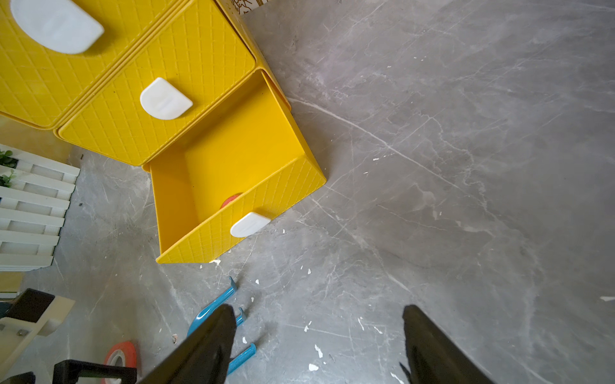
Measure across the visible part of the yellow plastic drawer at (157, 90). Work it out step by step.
Real size ≈ 18.7 cm
Edges: (90, 149), (231, 26)
Apparent size = √((231 − 90)² + (149 − 26)²) = 187 px
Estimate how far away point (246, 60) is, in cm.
22.1
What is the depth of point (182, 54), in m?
0.194
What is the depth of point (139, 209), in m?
0.360
